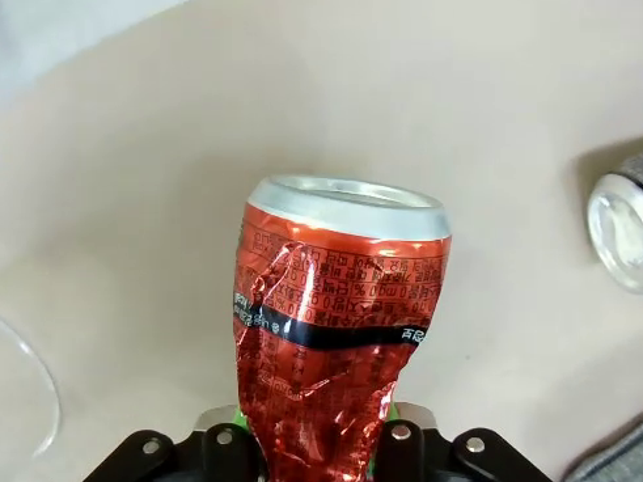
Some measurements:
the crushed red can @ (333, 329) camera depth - 100 millimeters.
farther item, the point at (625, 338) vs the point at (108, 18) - The point at (108, 18).
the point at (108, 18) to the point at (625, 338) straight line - 1073 millimeters.
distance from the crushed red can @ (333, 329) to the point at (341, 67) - 92 millimeters.
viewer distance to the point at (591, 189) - 178 millimeters.
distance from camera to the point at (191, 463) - 99 millimeters.
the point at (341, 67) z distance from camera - 151 millimeters.
